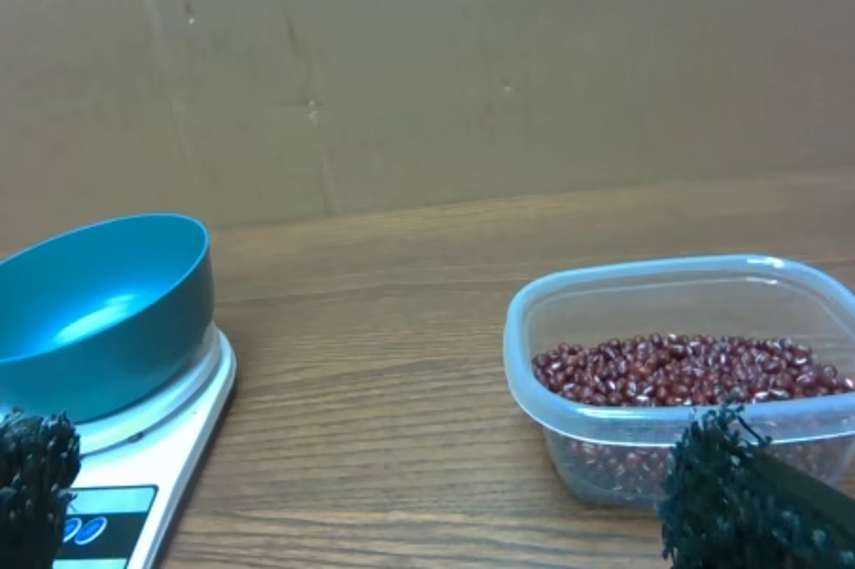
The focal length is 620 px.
Input: In gripper-forward terms, how far away is the white scale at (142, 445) from the tips? No need to be exact.
Output: 190 millimetres
Input: Compute the depth of the blue bowl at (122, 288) in camera coordinates. No need to be exact.
Output: 455 millimetres
Input: Please report the left/right offset of the blue bowl from the gripper. No need to be exact.
Output: left: 193 millimetres
